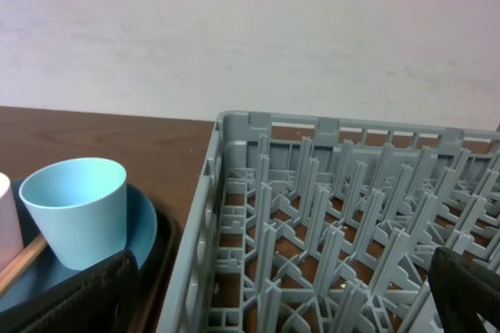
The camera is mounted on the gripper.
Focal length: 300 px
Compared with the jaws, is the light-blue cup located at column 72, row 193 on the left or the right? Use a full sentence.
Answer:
Compared with the jaws, the light-blue cup located at column 72, row 193 is off to the left.
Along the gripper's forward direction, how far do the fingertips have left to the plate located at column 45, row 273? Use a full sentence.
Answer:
The plate located at column 45, row 273 lies ahead of the gripper tips, along the gripper axis, by 12.7 centimetres.
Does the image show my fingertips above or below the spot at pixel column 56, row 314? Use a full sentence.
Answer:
The fingertips appear above the spot at pixel column 56, row 314 in the image.
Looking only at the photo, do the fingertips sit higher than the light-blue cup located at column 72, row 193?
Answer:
No.
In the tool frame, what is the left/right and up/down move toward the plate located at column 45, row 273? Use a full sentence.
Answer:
In gripper coordinates, pointing the fingers straight at the plate located at column 45, row 273 calls for a shift of 20.6 centimetres to the left and 12.6 centimetres down.
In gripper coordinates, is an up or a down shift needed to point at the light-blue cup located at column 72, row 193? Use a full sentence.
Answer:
In the gripper's frame, the vertical direction toward the light-blue cup located at column 72, row 193 is down.
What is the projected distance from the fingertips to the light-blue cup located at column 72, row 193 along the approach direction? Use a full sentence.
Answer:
Projected onto the approach axis, the distance from the fingertips to the light-blue cup located at column 72, row 193 comes to 16.9 centimetres.
